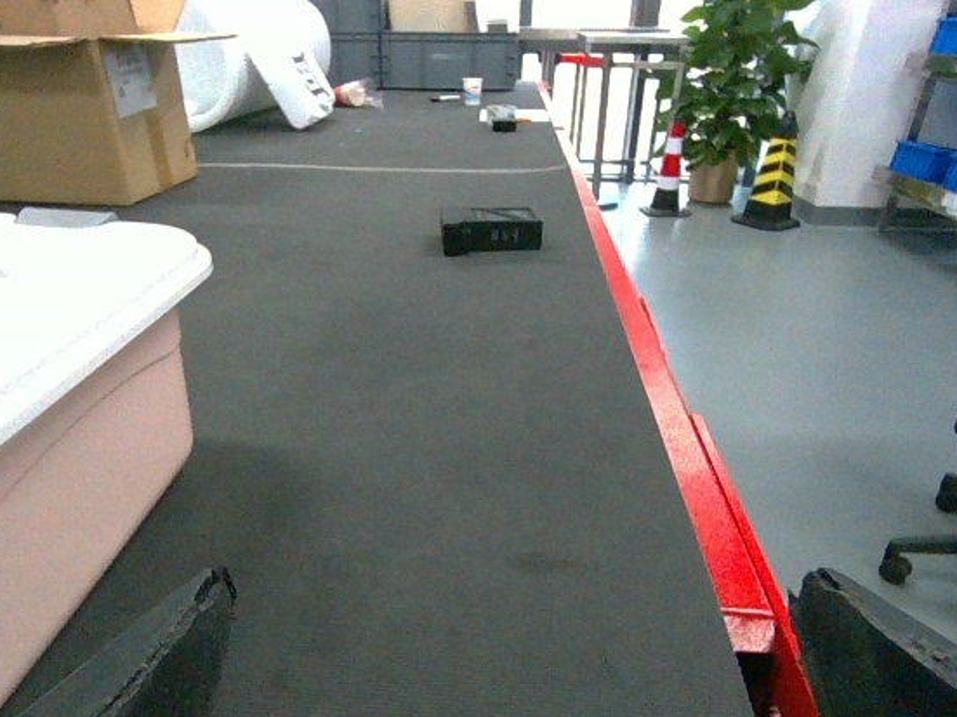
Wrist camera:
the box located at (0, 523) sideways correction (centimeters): left: 20.0
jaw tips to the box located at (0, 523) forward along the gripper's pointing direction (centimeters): 15.8
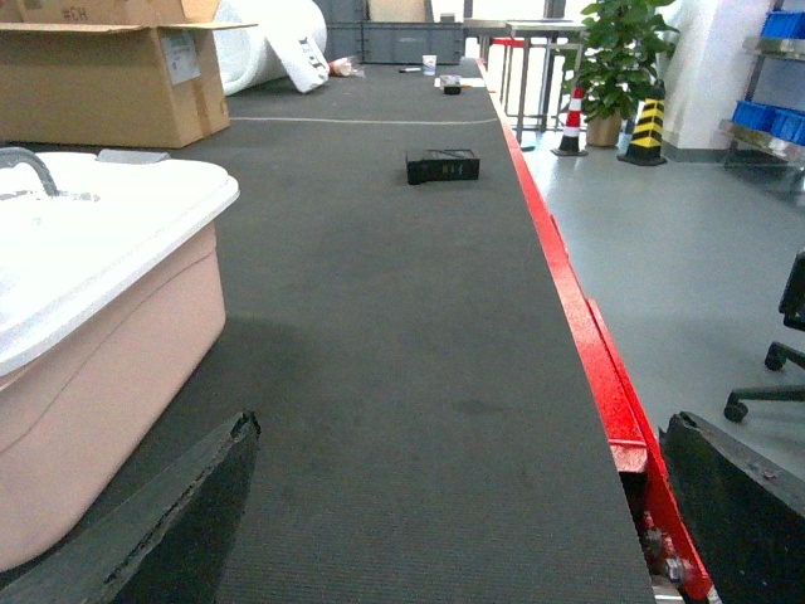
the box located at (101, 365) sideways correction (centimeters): left: 20.0
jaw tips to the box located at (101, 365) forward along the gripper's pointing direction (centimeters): 17.2
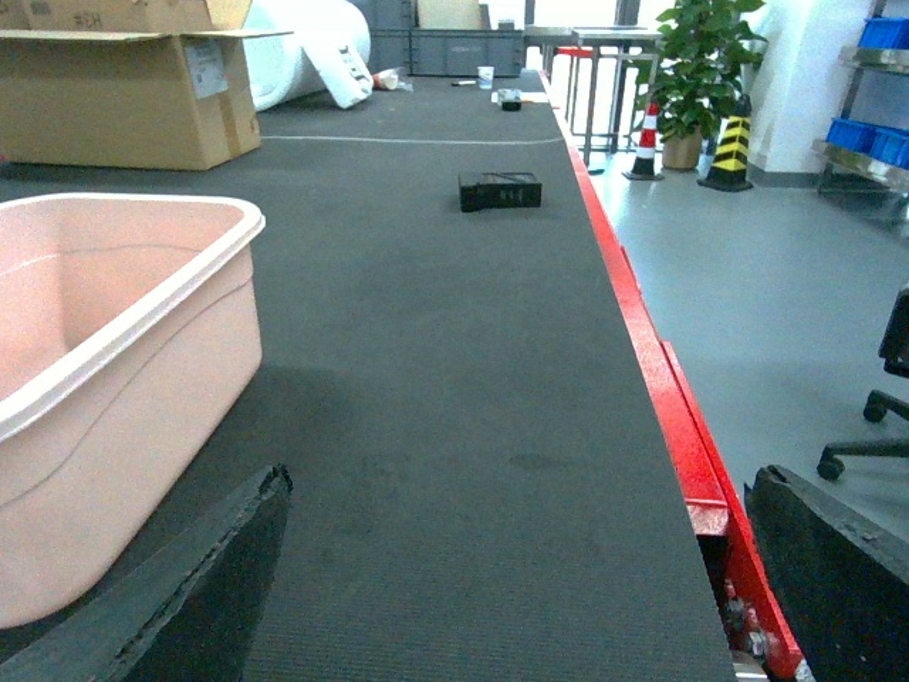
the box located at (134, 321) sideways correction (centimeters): left: 18.2
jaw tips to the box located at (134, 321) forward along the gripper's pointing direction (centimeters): 18.5
